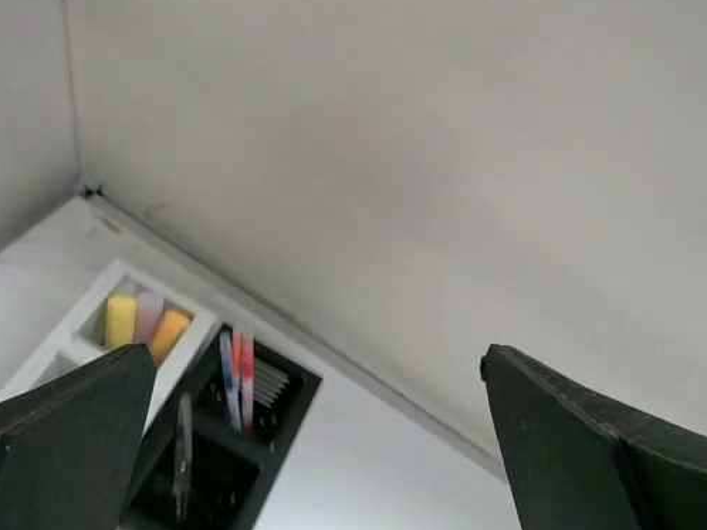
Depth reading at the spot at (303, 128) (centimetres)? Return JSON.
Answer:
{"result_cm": 51.7}
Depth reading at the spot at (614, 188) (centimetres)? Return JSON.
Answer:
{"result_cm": 42.4}
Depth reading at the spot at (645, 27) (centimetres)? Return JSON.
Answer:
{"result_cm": 35.3}
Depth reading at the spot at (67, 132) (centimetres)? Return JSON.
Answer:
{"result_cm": 65.2}
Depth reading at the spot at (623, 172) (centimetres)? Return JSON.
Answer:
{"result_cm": 41.3}
